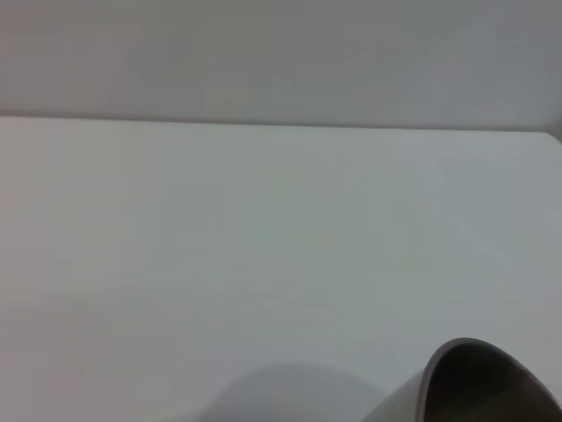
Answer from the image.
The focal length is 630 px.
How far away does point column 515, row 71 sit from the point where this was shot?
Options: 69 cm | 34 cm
69 cm
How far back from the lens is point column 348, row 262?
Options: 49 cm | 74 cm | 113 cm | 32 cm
49 cm
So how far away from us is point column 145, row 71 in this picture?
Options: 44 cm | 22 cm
44 cm
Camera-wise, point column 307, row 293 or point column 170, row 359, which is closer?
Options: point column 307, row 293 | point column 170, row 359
point column 170, row 359
